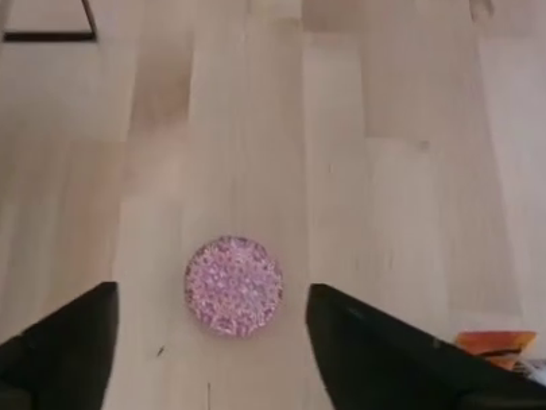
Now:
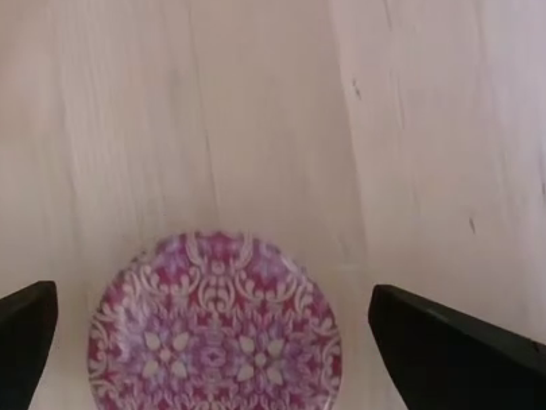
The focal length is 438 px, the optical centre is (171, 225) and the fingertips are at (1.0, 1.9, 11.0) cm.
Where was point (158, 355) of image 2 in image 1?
[213, 277]
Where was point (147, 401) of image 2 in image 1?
[206, 293]
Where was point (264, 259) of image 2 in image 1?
[258, 250]
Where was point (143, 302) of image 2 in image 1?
[211, 256]
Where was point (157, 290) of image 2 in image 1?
[217, 253]
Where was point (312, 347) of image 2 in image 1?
[271, 284]
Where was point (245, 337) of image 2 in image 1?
[246, 277]
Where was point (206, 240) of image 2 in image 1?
[238, 239]
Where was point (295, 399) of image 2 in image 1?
[262, 303]
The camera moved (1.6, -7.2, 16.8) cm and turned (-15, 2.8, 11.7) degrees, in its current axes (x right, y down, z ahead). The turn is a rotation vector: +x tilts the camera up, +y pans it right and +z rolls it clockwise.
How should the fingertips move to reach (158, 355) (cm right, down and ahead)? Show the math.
In image 1: (213, 277)
Lens distortion: small
Without the rotation = (213, 277) rotated by (15, -2.8, -11.7) degrees = (190, 155)
Disparity in y = 155 − 355 = -200 px
Pixels from centre = 155 − 225 = -70 px
Depth = (focal length × move down − pixels from centre × move ahead) ÷ disparity = (438 × (-7.2) − (-70) × 16.8) ÷ (-200) = (-3153.6 − (-1176)) ÷ (-200) = -1977.6 ÷ (-200) = 9.9 cm
Right of the camera = (x − centre x) × depth ÷ focal length = (158 − 171) × 9.9 ÷ 438 = -0.3 cm
Down from the camera = (y − centre y) × depth ÷ focal length = (355 − 225) × 9.9 ÷ 438 = 2.9 cm
Offset = (right, down, depth) − fingertips = (-0.3, 2.9, 9.9) − (1.0, 1.9, 11.0) = (-1.3, 1.0, -1.1) cm
Would the fingertips close on that exact spot? yes
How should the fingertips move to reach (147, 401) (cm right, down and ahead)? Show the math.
In image 1: (206, 293)
Lens distortion: small
Without the rotation = (206, 293) rotated by (15, -2.8, -11.7) degrees = (186, 172)
Disparity in y = 172 − 401 = -229 px
Pixels from centre = 172 − 225 = -53 px
Depth = (focal length × move down − pixels from centre × move ahead) ÷ disparity = (438 × (-7.2) − (-53) × 16.8) ÷ (-229) = (-3153.6 − (-890.4)) ÷ (-229) = -2263.2 ÷ (-229) = 9.9 cm
Right of the camera = (x − centre x) × depth ÷ focal length = (147 − 171) × 9.9 ÷ 438 = -0.5 cm
Down from the camera = (y − centre y) × depth ÷ focal length = (401 − 225) × 9.9 ÷ 438 = 4.0 cm
Offset = (right, down, depth) − fingertips = (-0.5, 4.0, 9.9) − (1.0, 1.9, 11.0) = (-1.5, 2.1, -1.1) cm
Would the fingertips close on that exact spot? maybe
